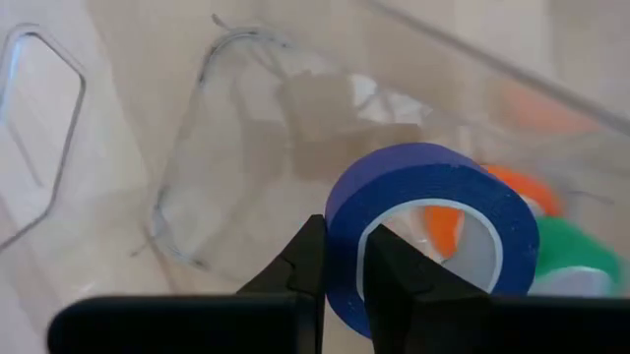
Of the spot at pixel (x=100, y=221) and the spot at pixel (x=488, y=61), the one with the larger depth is the spot at pixel (x=100, y=221).
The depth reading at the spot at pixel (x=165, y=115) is 18.0 centimetres.
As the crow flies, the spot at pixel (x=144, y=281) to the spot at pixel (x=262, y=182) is 10.4 centimetres.
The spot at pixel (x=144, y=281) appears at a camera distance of 20.4 centimetres.
